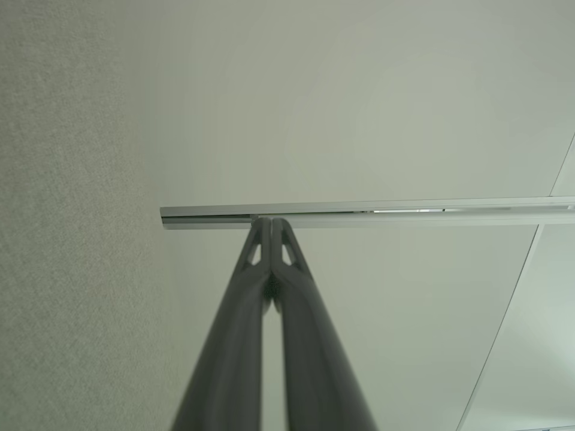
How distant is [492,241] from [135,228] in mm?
803

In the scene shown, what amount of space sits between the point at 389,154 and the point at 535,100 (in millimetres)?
351

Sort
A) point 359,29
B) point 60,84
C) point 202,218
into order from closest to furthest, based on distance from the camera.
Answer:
point 60,84
point 359,29
point 202,218

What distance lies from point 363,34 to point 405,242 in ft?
1.58

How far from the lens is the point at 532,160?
689mm

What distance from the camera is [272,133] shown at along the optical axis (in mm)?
668

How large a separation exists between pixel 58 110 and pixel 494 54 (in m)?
0.78

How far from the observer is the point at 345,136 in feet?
2.23

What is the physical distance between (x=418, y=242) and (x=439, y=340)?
35.5 centimetres

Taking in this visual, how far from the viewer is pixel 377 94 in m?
0.64

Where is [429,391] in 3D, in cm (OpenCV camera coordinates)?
(46.8, 57.8, 97.9)

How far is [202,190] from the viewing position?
72.6 centimetres

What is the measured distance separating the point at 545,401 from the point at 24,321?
1.45 metres

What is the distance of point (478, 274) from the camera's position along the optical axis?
30.92 inches

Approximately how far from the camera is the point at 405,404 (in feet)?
3.31

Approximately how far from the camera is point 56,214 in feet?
0.67

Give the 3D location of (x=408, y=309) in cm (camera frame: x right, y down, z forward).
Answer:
(33.7, 26.3, 83.4)

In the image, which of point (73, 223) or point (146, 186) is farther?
point (146, 186)

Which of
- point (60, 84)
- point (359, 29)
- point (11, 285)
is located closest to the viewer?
point (11, 285)

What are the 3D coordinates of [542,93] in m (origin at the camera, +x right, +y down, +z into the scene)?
(0.585, -0.279, 0.658)

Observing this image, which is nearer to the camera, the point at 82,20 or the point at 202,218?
the point at 82,20

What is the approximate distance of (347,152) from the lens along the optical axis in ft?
2.29

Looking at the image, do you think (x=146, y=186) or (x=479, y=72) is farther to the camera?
(x=479, y=72)
